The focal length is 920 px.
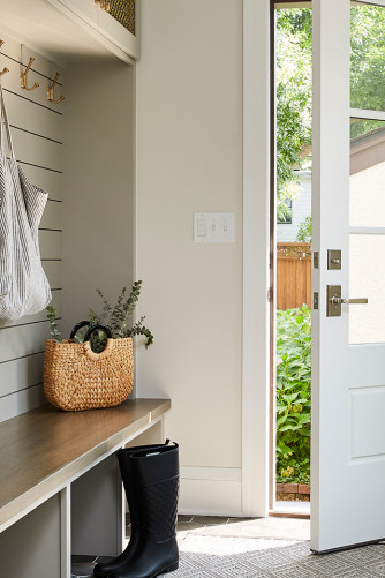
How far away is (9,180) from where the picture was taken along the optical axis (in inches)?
116

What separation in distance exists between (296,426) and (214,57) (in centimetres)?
184

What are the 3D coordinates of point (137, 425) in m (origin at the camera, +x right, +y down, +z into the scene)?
(-0.19, 0.48, 3.28)

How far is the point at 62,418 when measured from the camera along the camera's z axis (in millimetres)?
3254

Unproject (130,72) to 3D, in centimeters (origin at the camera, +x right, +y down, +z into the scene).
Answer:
(-26, -90, 378)

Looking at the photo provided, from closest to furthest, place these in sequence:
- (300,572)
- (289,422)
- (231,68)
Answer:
1. (300,572)
2. (231,68)
3. (289,422)

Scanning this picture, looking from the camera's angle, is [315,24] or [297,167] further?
[297,167]

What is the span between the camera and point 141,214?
3823mm

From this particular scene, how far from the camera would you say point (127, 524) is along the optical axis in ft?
12.5

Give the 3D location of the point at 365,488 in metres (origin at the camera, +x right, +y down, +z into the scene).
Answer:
(0.62, 0.72, 3.34)

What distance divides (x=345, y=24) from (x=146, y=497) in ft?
5.84

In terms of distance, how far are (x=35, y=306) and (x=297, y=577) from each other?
125 cm

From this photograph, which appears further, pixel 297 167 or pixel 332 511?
pixel 297 167

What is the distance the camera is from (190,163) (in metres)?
3.78

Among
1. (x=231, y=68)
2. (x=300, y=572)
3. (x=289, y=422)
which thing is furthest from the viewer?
(x=289, y=422)

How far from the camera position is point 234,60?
147 inches

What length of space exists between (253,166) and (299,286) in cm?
125

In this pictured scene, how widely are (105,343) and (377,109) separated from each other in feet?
4.34

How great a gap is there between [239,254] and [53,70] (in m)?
1.05

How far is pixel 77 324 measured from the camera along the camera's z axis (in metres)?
3.66

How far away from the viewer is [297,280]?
4815 mm

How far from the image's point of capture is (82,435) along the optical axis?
2961 mm

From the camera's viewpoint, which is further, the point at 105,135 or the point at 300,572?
the point at 105,135
